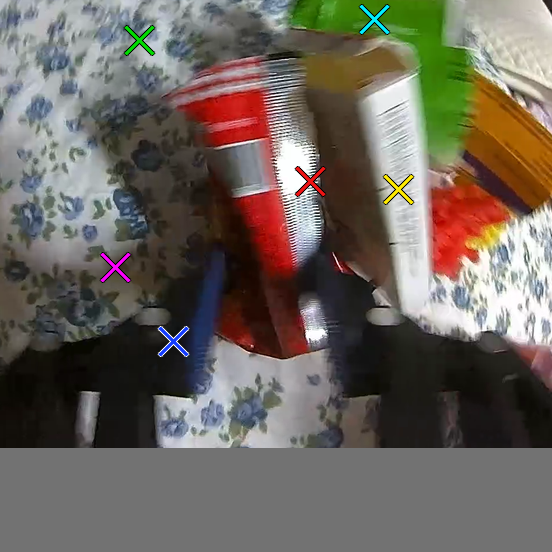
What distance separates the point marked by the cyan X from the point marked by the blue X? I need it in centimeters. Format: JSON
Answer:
{"value_cm": 13.0}
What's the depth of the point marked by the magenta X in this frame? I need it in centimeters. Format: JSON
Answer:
{"value_cm": 13.6}
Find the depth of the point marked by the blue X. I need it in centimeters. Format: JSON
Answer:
{"value_cm": 7.5}
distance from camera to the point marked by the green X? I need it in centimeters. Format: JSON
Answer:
{"value_cm": 17.2}
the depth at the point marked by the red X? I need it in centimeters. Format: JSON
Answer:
{"value_cm": 10.1}
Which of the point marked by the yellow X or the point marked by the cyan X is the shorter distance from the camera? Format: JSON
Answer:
{"value": "point marked by the yellow X"}
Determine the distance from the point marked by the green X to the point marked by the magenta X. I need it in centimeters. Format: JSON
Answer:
{"value_cm": 12.6}
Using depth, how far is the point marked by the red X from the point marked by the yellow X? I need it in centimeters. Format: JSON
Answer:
{"value_cm": 2.5}
